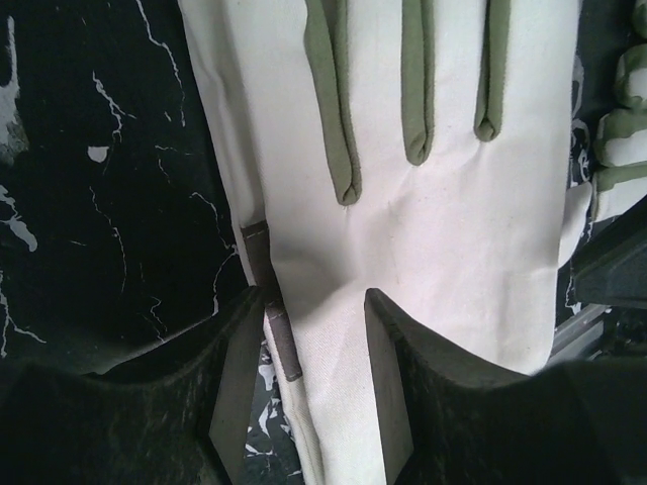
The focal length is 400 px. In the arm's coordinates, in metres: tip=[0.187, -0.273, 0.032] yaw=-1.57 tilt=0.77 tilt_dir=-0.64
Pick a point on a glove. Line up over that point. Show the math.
Glove: at (407, 147)
Going straight down, the gripper lands at: (309, 292)
Gap right in the picture ≈ 0.042 m
Gap up in the picture ≈ 0.053 m
Picture right, in the arm's axes = (cos(yaw), sin(yaw)) = (cos(-1.57), sin(-1.57)) = (0.001, -1.000)
Picture up, in the arm's axes = (-sin(yaw), cos(yaw)) = (1.000, 0.001)
Move = gap right * picture right + gap up * picture up = 0.042 * (0.001, -1.000) + 0.053 * (1.000, 0.001) = (0.053, -0.042) m
New position = tip + move = (0.187, -0.273) + (0.053, -0.042) = (0.240, -0.315) m
Distance to move = sqrt(0.053^2 + (-0.042)^2) = 0.068 m
Lined up to begin with (within 0.02 m)? 0.068 >= 0.02, so no
